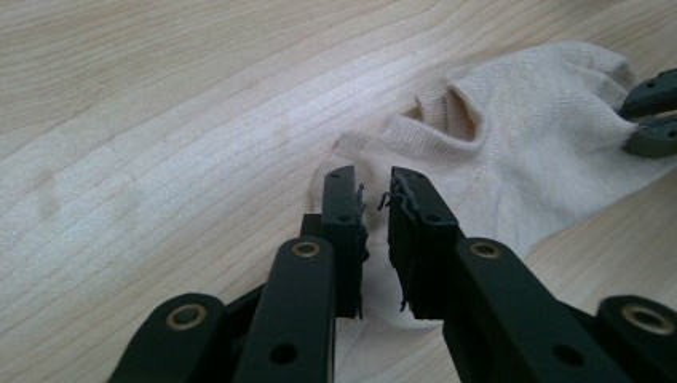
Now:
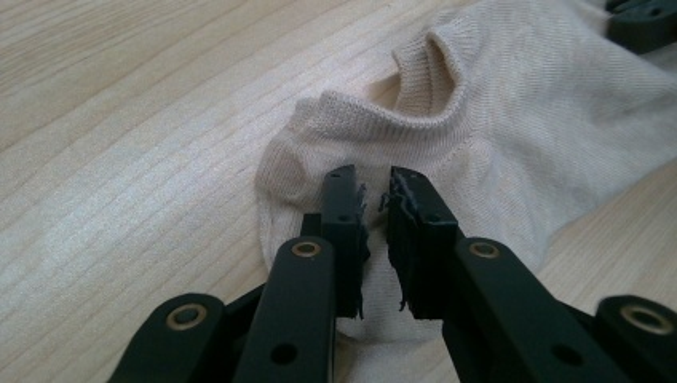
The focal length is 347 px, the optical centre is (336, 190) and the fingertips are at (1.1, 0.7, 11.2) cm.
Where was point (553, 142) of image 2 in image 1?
[542, 171]
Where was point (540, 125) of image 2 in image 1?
[534, 157]
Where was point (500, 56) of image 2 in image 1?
[503, 104]
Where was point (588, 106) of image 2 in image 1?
[572, 142]
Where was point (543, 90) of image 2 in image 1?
[537, 129]
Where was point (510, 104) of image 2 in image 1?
[512, 140]
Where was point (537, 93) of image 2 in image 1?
[533, 132]
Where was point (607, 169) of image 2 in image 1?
[583, 194]
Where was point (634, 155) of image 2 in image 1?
[608, 183]
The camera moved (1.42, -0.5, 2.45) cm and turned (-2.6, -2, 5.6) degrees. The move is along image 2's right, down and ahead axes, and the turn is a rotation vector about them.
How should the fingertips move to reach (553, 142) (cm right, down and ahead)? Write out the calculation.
Same point in image 1: (542, 171)
Lens distortion: small
Without the rotation = (542, 171) rotated by (2.6, 2, -5.6) degrees = (556, 133)
Parallax in y = 133 − 142 = -9 px, too small to triangulate
Depth by eye ≈ 11.5 cm
Right of the camera = (x − centre x) × depth ÷ focal length = (553 − 336) × 11.5 ÷ 347 = 7.2 cm
Down from the camera = (y − centre y) × depth ÷ focal length = (142 − 190) × 11.5 ÷ 347 = -1.6 cm
From the fingertips = (right, down, depth) − fingertips = (7.2, -1.6, 11.5) − (1.1, 0.7, 11.2) = (6.1, -2.3, 0.3) cm
Between the fingers? no
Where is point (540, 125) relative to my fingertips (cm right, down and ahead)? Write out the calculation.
Same point in image 1: (534, 157)
Lens distortion: small
Without the rotation = (534, 157) rotated by (2.6, 2, -5.6) degrees = (547, 120)
Parallax in x = 547 − 540 = 7 px, too small to triangulate
Depth by eye ≈ 11.4 cm
Right of the camera = (x − centre x) × depth ÷ focal length = (540 − 336) × 11.4 ÷ 347 = 6.7 cm
Down from the camera = (y − centre y) × depth ÷ focal length = (125 − 190) × 11.4 ÷ 347 = -2.1 cm
From the fingertips = (right, down, depth) − fingertips = (6.7, -2.1, 11.4) − (1.1, 0.7, 11.2) = (5.6, -2.8, 0.2) cm
Between the fingers? no
